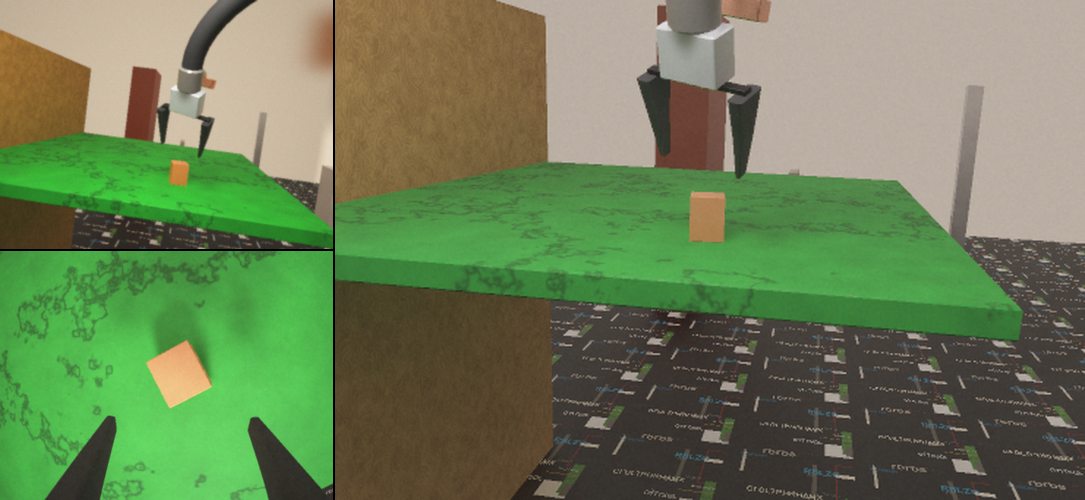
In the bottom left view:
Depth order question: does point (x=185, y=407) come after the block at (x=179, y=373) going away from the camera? yes
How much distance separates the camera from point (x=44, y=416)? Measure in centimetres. 28.8cm
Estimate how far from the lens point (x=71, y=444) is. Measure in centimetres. 28.1cm
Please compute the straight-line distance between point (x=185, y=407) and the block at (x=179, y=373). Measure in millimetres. 65mm
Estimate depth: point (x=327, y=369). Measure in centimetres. 21.9cm
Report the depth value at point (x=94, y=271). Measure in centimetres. 26.7cm
